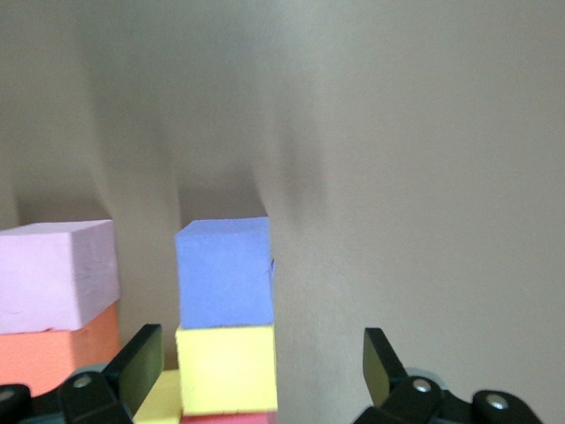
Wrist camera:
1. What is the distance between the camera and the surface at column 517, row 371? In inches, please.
11.5 in
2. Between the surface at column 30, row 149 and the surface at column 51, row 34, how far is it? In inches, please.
3.4 in
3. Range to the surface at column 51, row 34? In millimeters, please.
246 mm
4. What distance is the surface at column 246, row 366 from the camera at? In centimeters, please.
21.6 cm
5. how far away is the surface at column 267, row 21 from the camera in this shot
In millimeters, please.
250 mm
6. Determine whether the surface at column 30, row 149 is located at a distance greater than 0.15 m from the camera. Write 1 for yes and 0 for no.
1
